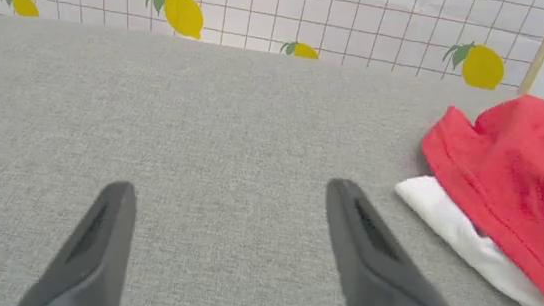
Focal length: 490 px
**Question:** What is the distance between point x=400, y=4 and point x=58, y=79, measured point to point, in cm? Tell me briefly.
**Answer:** The real-world distance between point x=400, y=4 and point x=58, y=79 is approximately 72.7 cm.

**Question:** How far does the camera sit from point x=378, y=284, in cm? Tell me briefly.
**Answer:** The z-distance from the camera to point x=378, y=284 is 8.1 cm.

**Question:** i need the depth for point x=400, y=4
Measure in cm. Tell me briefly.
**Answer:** From where the picture was taken, point x=400, y=4 is about 92.2 cm away.

